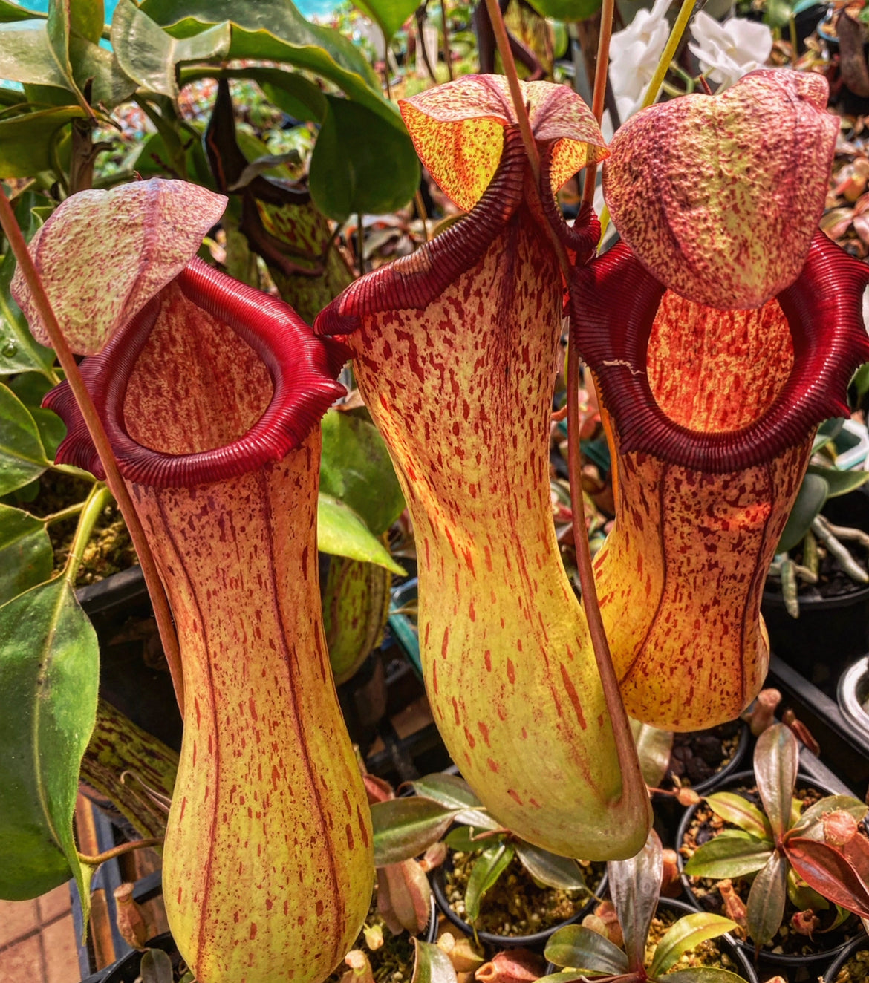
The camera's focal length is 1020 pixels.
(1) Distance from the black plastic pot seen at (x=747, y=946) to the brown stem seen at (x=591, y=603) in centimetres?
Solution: I get 20.8 cm.
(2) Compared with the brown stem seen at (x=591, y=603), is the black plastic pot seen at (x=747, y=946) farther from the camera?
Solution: yep
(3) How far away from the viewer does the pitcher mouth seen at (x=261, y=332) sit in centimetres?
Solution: 26.5 cm or so.
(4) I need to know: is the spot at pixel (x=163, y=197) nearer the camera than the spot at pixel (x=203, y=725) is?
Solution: yep
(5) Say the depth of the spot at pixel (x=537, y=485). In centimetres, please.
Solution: Its depth is about 27.9 cm.
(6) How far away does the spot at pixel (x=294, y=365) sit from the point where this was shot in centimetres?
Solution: Close to 25.6 cm.
